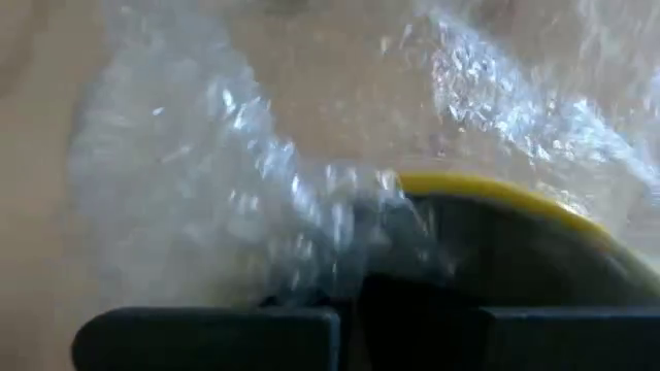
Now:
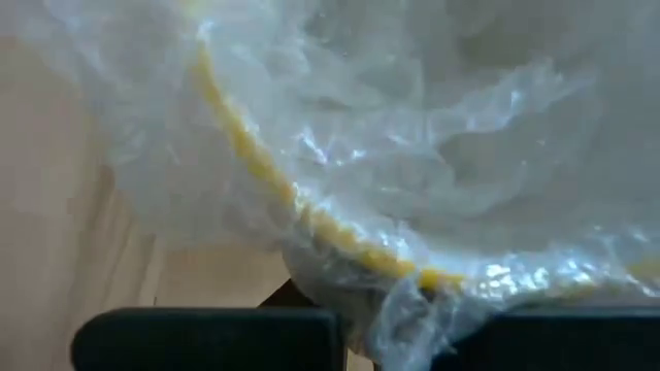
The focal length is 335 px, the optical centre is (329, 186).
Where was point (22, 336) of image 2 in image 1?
[65, 326]
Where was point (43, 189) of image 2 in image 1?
[106, 211]
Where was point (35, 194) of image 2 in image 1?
[98, 214]
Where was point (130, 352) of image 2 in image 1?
on the gripper
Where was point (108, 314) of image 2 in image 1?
on the gripper
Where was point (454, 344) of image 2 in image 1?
on the gripper
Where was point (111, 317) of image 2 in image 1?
on the gripper
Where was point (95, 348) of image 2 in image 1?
on the gripper
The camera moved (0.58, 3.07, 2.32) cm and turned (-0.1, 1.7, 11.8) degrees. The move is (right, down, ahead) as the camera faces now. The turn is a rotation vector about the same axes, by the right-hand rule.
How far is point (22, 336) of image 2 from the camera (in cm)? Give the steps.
Match in image 1: (65, 326)
Lens distortion: small
Without the rotation = (65, 326) rotated by (0.1, -1.7, -11.8) degrees = (84, 382)
Parallax in x = 84 - 22 = 62 px
Pixels from centre = 84 - 329 = -245 px
Depth = (focal length * move right - pixels from centre * move ahead) / parallax = (335 * 0.58 - (-245) * 2.32) / 62 = (194.3 - (-568.4)) / 62 = 762.7 / 62 = 12.3 cm
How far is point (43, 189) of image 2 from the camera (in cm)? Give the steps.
Match in image 1: (106, 211)
Lens distortion: small
Without the rotation = (106, 211) rotated by (0.1, -1.7, -11.8) degrees = (102, 258)
Parallax in y = 258 - 189 = 69 px
Pixels from centre = 258 - 186 = 72 px
Depth = (focal length * move down - pixels from centre * move ahead) / parallax = (335 * 3.07 - 72 * 2.32) / 69 = (1028.45 - 167.04) / 69 = 861.41 / 69 = 12.5 cm
